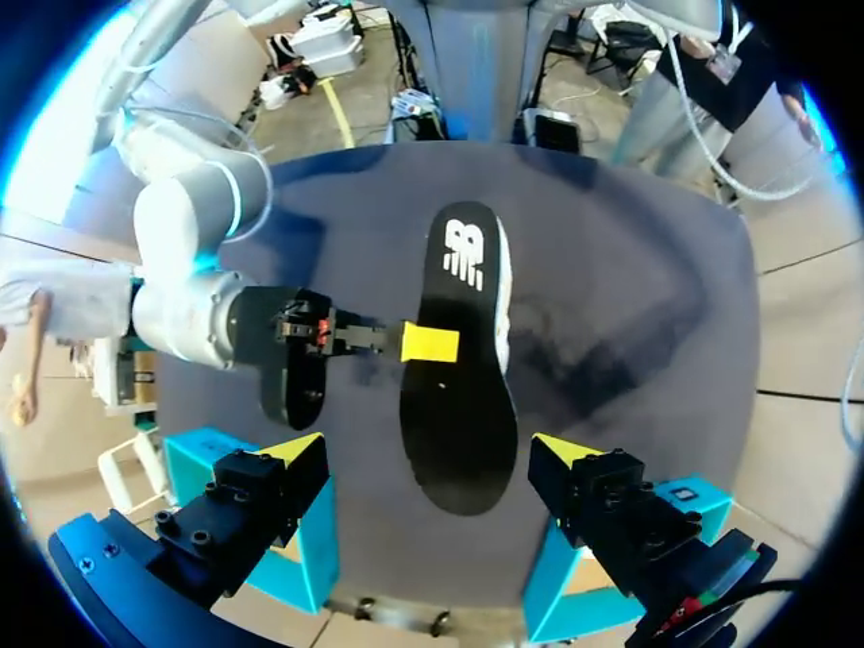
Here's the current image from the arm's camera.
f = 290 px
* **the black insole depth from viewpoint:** 20.0cm
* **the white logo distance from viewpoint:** 21.3cm
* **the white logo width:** 2.8cm
